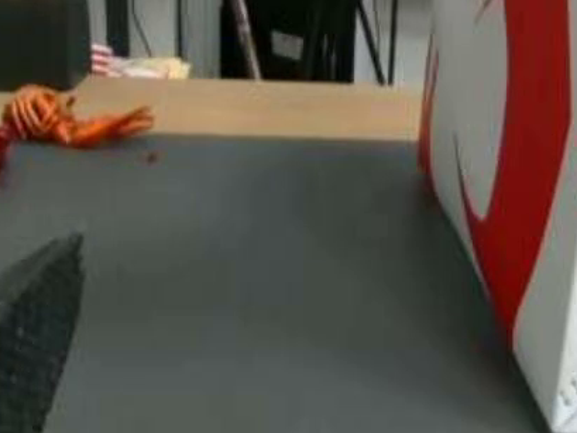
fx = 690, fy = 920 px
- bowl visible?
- no
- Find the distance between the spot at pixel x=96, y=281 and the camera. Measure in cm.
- 35 cm
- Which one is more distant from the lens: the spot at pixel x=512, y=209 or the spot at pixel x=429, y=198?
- the spot at pixel x=429, y=198
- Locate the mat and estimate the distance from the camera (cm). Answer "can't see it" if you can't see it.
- x=261, y=310, 32 cm
